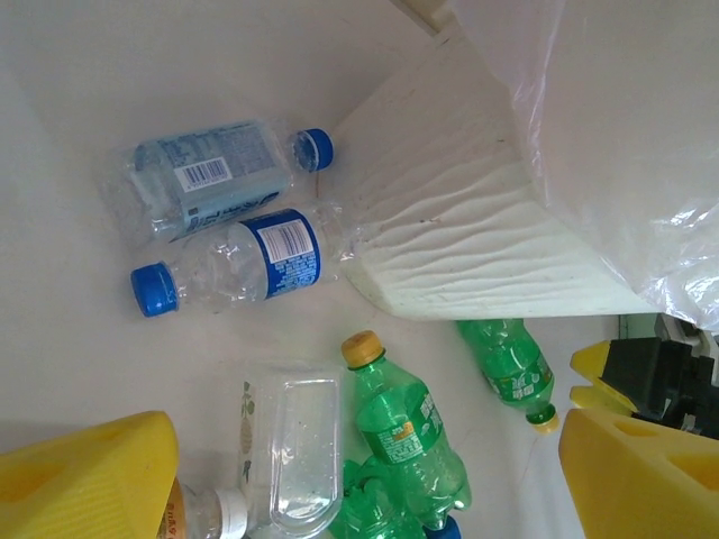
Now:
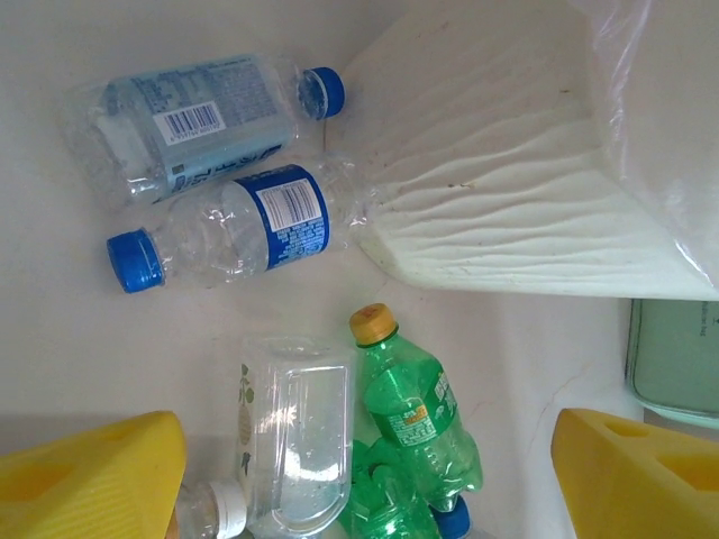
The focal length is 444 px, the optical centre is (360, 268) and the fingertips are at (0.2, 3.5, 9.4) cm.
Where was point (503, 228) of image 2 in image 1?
[468, 255]
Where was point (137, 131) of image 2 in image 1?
[160, 182]
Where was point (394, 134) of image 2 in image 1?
[375, 181]
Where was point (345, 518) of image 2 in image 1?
[338, 529]
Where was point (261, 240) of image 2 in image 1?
[261, 271]
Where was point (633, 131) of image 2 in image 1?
[551, 169]
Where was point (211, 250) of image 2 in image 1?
[219, 279]
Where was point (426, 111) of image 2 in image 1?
[399, 161]
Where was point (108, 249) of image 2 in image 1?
[132, 280]
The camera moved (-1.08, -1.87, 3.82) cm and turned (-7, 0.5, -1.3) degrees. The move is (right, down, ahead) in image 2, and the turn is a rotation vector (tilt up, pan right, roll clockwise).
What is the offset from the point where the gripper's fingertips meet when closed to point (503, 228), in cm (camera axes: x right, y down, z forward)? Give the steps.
Same point in image 1: (468, 255)
Lens distortion: small
Without the rotation = (468, 255) rotated by (7, -0.5, 1.3) degrees = (466, 203)
Disparity in x = 466 - 503 = -37 px
Pixels from centre = 466 - 360 = 106 px
Depth = (focal length * move right - pixels from centre * move ahead) / disparity = (444 * (-1.08) - 106 * 3.82) / (-37) = (-479.52 - 404.92) / (-37) = -884.44 / (-37) = 23.9 cm
Right of the camera = (x - centre x) * depth / focal length = (503 - 360) * 23.9 / 444 = 7.7 cm
Down from the camera = (y - centre y) * depth / focal length = (228 - 268) * 23.9 / 444 = -2.2 cm
From the fingertips = (right, down, depth) - fingertips = (7.7, -2.2, 23.9) - (0.2, 3.5, 9.4) = (7.5, -5.7, 14.5) cm
Between the fingers? no
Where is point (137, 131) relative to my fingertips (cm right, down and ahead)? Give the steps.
Same point in image 1: (160, 182)
Lens distortion: small, but there's too little parallax to triangulate reliably
Estimated depth: about 19.8 cm
Right of the camera: about -10.1 cm
Down from the camera: about -6.2 cm
From the fingertips = (right, down, depth) - fingertips = (-10.1, -6.2, 19.8) - (0.2, 3.5, 9.4) = (-10.3, -9.7, 10.4) cm
Between the fingers? no
